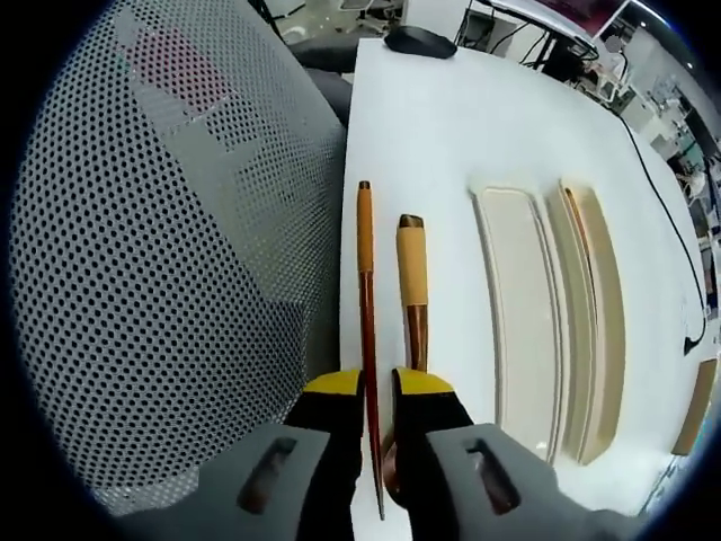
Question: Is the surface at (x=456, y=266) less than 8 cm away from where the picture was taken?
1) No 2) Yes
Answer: 1) No

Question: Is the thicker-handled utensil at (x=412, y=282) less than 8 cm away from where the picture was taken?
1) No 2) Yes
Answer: 1) No

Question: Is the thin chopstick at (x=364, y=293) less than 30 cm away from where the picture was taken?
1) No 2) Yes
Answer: 2) Yes

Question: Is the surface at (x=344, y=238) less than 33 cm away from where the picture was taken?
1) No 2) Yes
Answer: 2) Yes

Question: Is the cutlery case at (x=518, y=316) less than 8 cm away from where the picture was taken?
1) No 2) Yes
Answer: 1) No

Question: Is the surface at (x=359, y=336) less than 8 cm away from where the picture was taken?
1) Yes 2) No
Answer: 2) No

